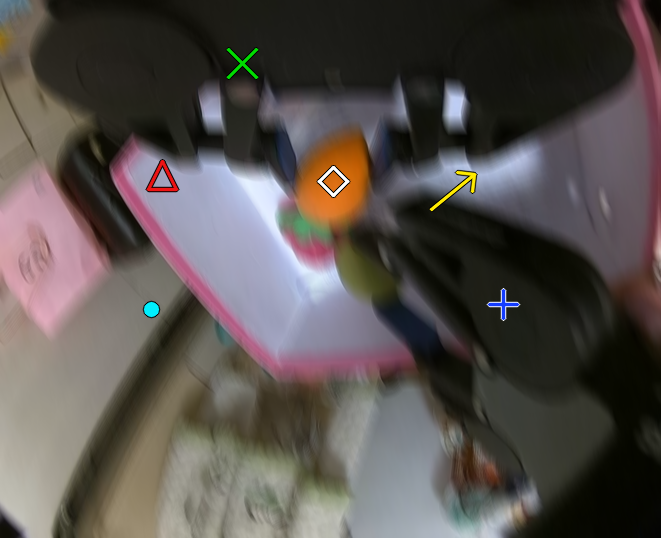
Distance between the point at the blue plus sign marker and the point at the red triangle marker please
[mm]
219 mm
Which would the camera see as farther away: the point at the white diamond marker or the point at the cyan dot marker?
The point at the cyan dot marker
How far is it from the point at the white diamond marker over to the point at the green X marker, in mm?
89 mm
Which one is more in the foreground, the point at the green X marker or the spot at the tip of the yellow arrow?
The point at the green X marker
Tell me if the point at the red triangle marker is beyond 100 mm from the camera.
Yes
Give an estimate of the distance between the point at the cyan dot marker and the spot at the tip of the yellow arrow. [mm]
912 mm
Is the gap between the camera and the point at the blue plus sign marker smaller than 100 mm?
Yes
